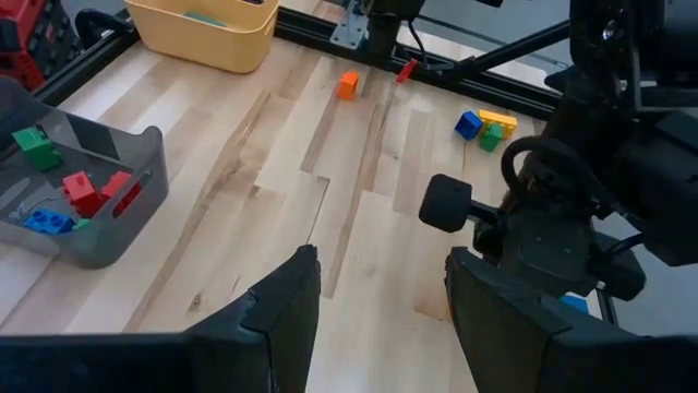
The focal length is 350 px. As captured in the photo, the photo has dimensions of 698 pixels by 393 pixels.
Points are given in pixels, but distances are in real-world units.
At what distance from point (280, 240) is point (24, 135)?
292mm

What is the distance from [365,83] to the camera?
1.973ft

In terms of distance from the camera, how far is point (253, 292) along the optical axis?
0.07 meters

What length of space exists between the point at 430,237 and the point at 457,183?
0.13 m

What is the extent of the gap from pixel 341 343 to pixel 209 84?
16.31 inches

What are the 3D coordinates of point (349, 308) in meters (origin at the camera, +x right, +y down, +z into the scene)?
(-0.003, 0.113, 0.368)

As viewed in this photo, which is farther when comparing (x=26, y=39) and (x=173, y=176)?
(x=26, y=39)

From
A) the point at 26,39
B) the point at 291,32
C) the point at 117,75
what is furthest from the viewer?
the point at 26,39

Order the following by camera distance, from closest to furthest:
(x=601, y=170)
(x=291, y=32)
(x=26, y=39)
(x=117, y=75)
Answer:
(x=601, y=170) < (x=117, y=75) < (x=291, y=32) < (x=26, y=39)

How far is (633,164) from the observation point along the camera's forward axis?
0.21 meters

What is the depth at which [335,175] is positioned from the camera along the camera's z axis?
470mm

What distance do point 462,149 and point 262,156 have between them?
305 mm

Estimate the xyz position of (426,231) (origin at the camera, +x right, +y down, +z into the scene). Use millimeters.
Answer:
(94, 40, 444)

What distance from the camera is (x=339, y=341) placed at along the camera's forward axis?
346 millimetres

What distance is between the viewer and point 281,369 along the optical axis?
2.60 inches

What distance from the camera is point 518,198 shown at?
28.3 centimetres

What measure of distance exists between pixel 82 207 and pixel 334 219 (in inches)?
10.28

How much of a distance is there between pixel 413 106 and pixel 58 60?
5.307 feet

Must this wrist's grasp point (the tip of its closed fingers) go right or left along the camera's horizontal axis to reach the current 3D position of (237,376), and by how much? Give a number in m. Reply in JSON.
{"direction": "left", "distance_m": 0.025}

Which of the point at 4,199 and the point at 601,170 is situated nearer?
the point at 601,170

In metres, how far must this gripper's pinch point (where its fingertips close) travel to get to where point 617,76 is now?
0.20

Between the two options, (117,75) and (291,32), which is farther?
(291,32)

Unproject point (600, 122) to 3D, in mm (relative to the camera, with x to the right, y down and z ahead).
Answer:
(164, -51, 231)

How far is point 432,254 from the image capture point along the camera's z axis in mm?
426

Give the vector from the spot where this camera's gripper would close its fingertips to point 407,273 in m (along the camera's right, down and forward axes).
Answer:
(0.053, 0.065, 0.295)

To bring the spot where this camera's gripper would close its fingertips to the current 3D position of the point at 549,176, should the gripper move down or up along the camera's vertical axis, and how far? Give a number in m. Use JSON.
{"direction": "up", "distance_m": 0.037}

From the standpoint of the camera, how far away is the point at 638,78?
8.06 inches
